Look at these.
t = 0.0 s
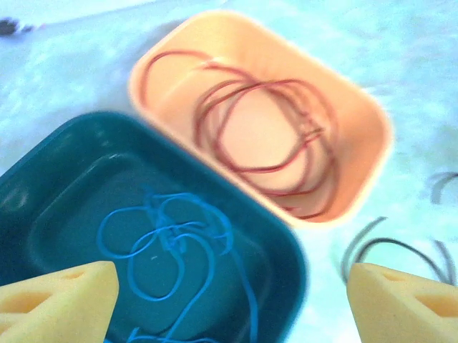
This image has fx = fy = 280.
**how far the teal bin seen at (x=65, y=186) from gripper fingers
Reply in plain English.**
23.7 centimetres.

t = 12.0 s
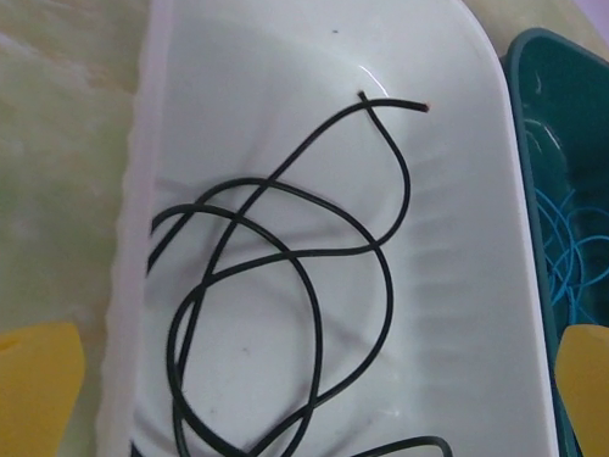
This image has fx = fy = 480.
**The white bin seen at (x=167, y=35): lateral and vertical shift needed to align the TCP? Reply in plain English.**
The move is 4.3 centimetres to the left and 4.0 centimetres up.

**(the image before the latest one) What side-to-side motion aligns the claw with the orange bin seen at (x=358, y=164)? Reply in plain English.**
It comes to 13.0 centimetres to the right.

